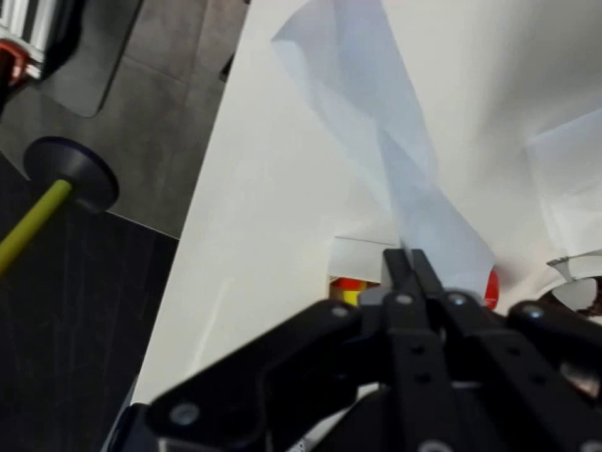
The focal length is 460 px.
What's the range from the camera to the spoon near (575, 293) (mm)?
Its depth is about 560 mm.
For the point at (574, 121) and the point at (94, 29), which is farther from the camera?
It would be the point at (94, 29).
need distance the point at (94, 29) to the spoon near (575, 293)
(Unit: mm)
~632 mm
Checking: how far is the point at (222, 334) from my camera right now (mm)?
I'd say 808 mm.
